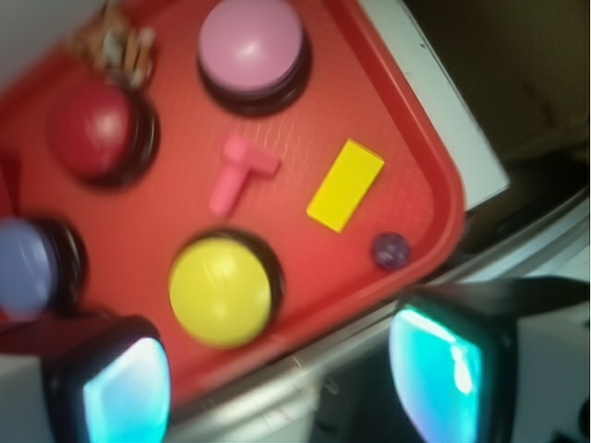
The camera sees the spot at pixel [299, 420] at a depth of 214 millimeters.
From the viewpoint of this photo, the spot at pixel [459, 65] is 230 millimeters away.
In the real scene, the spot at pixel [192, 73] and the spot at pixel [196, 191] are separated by 97 millimeters, point to point.
